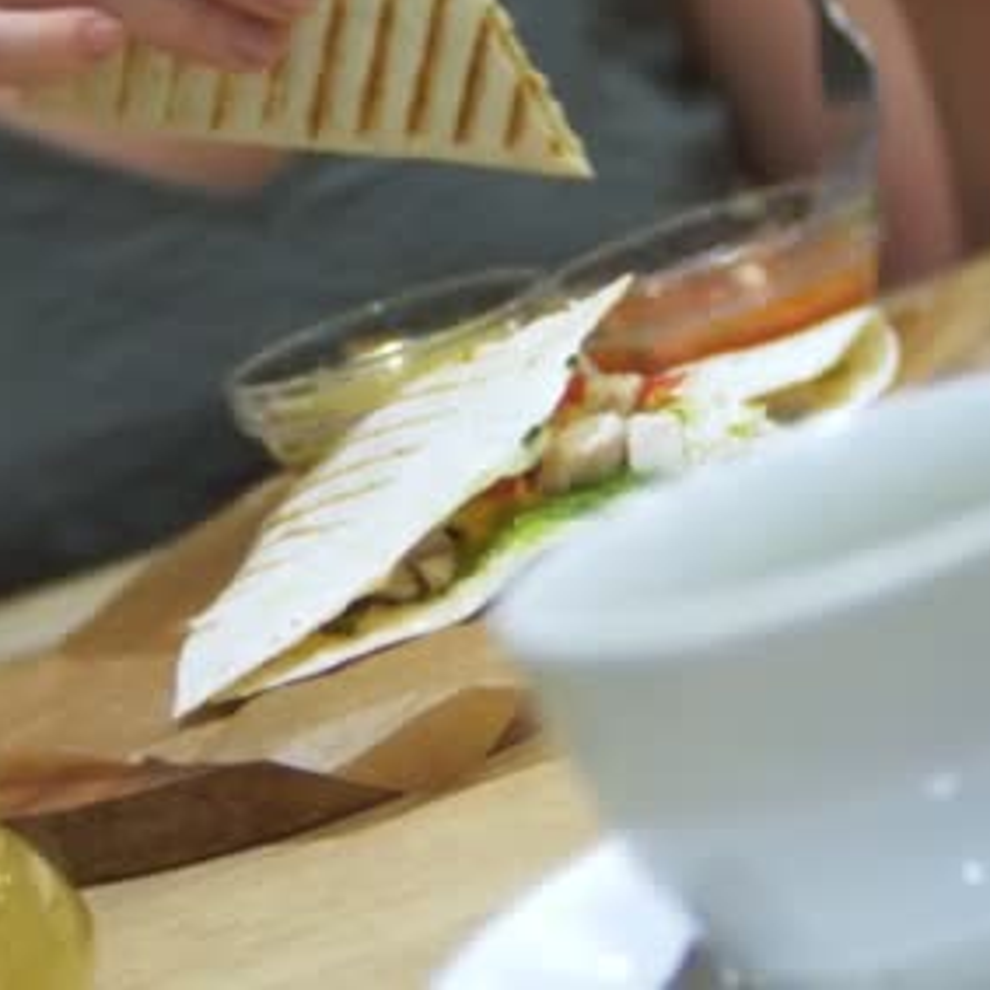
If you measured the longest edge of the small glass bowl at pixel column 729, row 274 and of the quesadilla slice on board at pixel column 498, row 484, which would be greater? Use a full sentence.
Of the two objects, the small glass bowl at pixel column 729, row 274 and the quesadilla slice on board at pixel column 498, row 484, the larger is the quesadilla slice on board.
